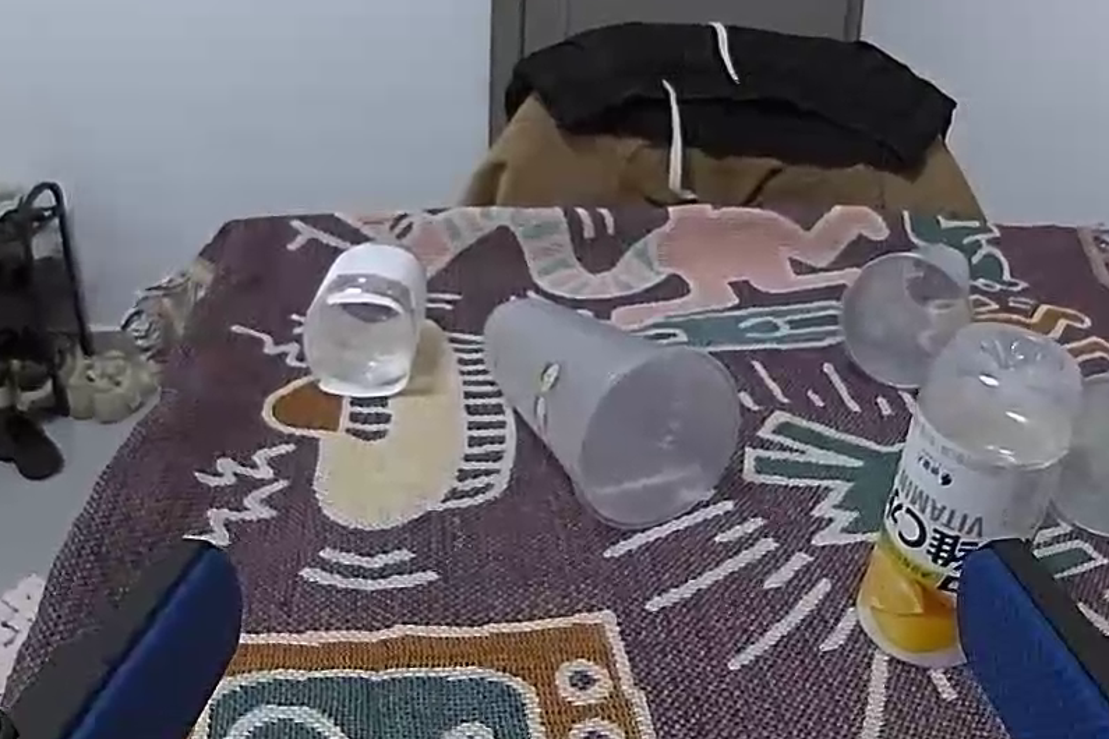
- In which direction, leftward or rightward from the camera, would a sideways sweep of the bottle at column 975, row 487 bring it into contact with the large cup at column 608, row 406?
- Leftward
- If I tell someone to run a cable straight from the camera to one object, which needs less cable, the dark jacket at column 727, row 106 or the bottle at column 975, row 487?
- The bottle
- Poking the bottle at column 975, row 487 so it moves away from the image's vertical centre line: right or left side?
- Left
- If the dark jacket at column 727, row 106 gets towed away from the middle of the image, which side goes last, left or right?
- Left
- Would cropping away the right half of this picture keep the dark jacket at column 727, row 106 in view?
- No
- Using a heat-style depth colormap where near is light and far is dark, would the dark jacket at column 727, row 106 or the bottle at column 975, row 487 be the darker patch? Answer the bottle at column 975, row 487 or the dark jacket at column 727, row 106.
- The dark jacket
